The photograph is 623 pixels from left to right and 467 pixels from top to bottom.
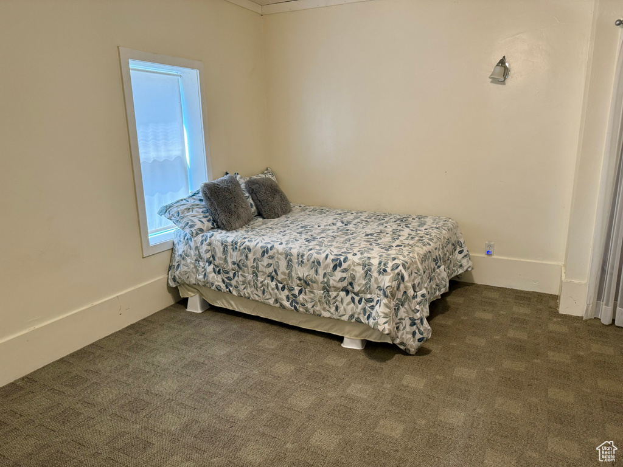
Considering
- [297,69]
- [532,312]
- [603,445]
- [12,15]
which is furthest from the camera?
[297,69]

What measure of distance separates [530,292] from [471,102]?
154 centimetres

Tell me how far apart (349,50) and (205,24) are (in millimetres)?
1200

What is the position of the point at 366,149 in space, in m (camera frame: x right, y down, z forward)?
(0.48, -0.74, 3.87)

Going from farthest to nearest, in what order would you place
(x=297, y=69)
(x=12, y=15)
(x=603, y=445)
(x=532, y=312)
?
1. (x=297, y=69)
2. (x=532, y=312)
3. (x=12, y=15)
4. (x=603, y=445)

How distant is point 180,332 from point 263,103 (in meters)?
2.37

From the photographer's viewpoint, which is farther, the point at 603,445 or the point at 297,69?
the point at 297,69

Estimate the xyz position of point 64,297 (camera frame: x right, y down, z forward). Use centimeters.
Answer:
(-146, 38, 261)

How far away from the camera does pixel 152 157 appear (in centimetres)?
323

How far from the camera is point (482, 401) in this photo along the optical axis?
6.88 ft

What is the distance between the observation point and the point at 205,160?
3.56 m

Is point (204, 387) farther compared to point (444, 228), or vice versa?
point (444, 228)

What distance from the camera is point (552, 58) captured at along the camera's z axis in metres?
3.10

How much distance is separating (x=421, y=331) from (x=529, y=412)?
665 mm

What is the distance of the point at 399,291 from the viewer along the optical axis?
243cm

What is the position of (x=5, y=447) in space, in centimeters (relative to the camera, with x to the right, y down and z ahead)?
(-130, 91, 187)

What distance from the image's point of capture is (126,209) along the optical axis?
2.95 metres

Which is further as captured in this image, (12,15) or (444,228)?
(444,228)

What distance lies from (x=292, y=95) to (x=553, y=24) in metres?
2.16

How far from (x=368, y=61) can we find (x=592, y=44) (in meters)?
1.62

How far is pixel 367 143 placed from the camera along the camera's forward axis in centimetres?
385

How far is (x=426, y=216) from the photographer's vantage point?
3586 millimetres

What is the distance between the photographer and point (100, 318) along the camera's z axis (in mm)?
2807
